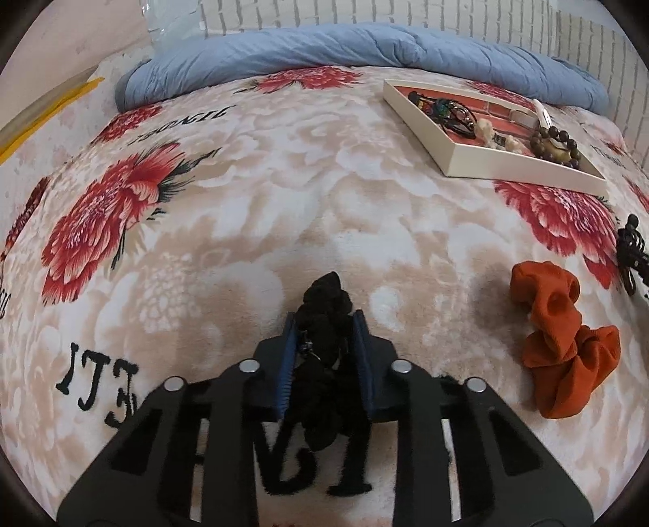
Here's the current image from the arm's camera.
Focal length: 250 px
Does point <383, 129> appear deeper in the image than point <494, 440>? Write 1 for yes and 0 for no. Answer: 1
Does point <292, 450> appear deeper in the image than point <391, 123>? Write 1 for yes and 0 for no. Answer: 0
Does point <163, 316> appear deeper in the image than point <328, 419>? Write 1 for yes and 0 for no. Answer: 1
